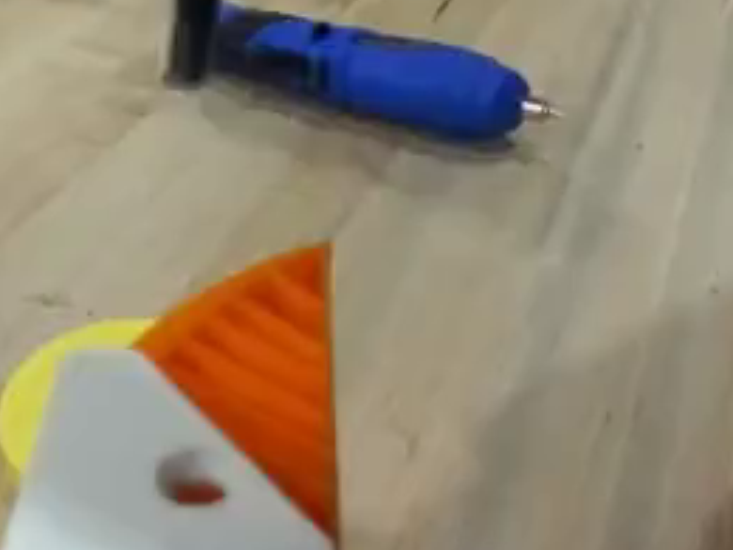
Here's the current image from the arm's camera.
Query: Find the distance between point (508, 181) and point (294, 401). [cm] Round it. Number only.
Result: 38
Query: Depth to point (297, 9), please. [cm] Round it. Number only.
Result: 68
Query: How far off is point (294, 401) from whoever took this picture (cm)? Round it. Number only.
Result: 15
Query: Let me know the depth of point (553, 184). [cm] Round it. Number only.
Result: 52
Query: Any idea how far point (257, 314) is from point (553, 184) (cm)? Round it. Number only.
Result: 38
Query: What's the z-distance of point (520, 46) from the camera (cm)? Round it. Number only.
Result: 64
Query: For point (486, 528) and point (257, 314), whose distance to the camera is larger?
Result: point (486, 528)
Query: what is distance of point (508, 181) to the camera
[cm] Round it. Number only.
Result: 52
